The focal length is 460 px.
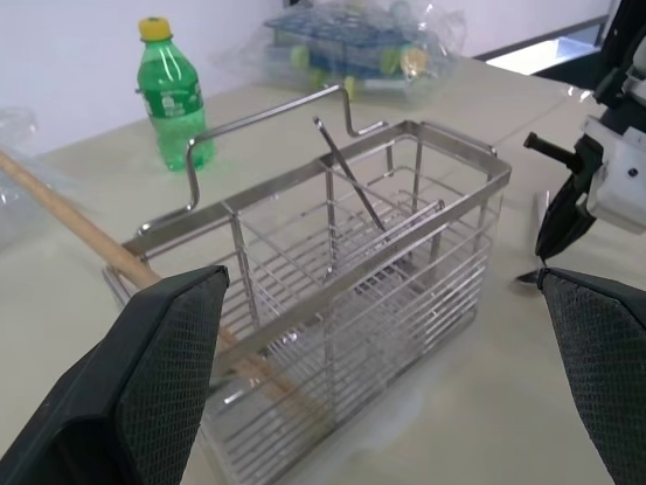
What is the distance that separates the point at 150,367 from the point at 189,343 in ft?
0.05

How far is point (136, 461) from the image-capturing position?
6.2cm

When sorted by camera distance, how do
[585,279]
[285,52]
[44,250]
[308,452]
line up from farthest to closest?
[285,52], [44,250], [308,452], [585,279]

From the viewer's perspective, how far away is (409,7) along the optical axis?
0.70m

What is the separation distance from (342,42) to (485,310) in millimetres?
461

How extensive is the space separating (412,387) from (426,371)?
0.02 meters

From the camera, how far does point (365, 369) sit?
25.6 centimetres

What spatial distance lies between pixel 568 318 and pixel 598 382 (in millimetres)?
15

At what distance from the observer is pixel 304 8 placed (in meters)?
0.75

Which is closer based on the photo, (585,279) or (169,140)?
(585,279)

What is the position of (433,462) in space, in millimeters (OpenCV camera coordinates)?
(64, 127, 261)

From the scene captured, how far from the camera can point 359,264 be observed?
0.19 meters

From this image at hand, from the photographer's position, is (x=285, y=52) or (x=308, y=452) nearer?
(x=308, y=452)

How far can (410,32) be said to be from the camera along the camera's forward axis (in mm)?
644

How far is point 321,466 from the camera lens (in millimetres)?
263

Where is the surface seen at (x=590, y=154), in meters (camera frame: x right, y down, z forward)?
(0.182, -0.060, 0.307)

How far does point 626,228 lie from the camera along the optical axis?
0.925 feet
